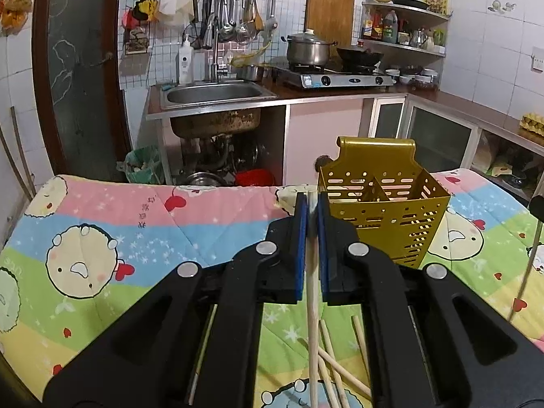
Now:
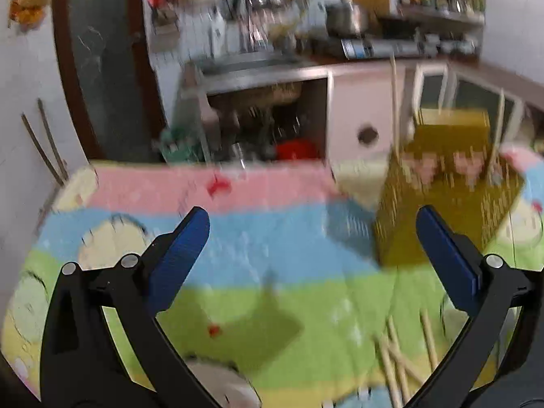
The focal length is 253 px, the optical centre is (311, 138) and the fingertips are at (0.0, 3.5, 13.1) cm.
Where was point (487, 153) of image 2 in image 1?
[415, 174]
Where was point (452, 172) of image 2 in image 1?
[380, 191]
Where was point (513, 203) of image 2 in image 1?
[443, 220]
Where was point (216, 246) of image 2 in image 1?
[169, 252]
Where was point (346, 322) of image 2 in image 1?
[282, 322]
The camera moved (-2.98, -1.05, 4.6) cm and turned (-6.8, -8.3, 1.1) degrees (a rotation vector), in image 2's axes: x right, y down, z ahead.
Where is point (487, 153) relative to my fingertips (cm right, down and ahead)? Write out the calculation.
Match in image 1: (415, 174)
Lens distortion: too large to triangulate
Estimated depth ~ 26.2 cm
Right of the camera ~ 22.2 cm
Down from the camera ~ 1.9 cm
Offset = (right, down, depth) - fingertips = (22.2, 1.9, 26.2) - (0.0, 3.5, 13.1) = (22.2, -1.6, 13.1) cm
Is that point where the fingertips would close? no
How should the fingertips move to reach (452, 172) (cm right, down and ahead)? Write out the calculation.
Match in image 1: (380, 191)
Lens distortion: too large to triangulate
Estimated depth ~ 27.5 cm
Right of the camera ~ 17.4 cm
Down from the camera ~ 4.2 cm
Offset = (right, down, depth) - fingertips = (17.4, 4.2, 27.5) - (0.0, 3.5, 13.1) = (17.4, 0.7, 14.4) cm
Is that point where the fingertips would close? no
